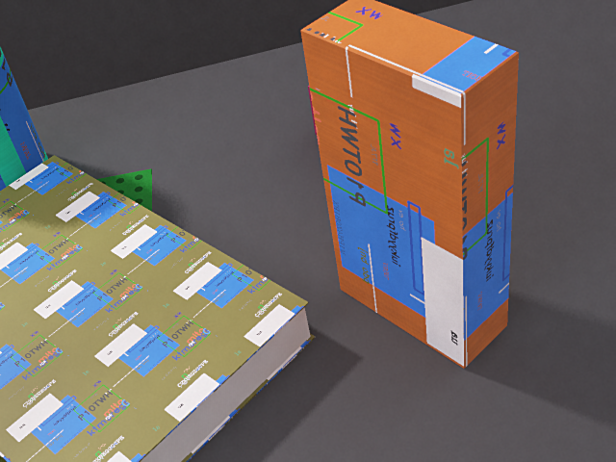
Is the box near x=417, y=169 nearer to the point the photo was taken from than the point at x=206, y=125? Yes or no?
yes
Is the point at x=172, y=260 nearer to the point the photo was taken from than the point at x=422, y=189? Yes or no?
no
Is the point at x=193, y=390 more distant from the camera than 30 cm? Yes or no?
yes
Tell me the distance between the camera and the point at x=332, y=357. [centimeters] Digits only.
46
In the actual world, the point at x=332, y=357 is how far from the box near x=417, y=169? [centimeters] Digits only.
13
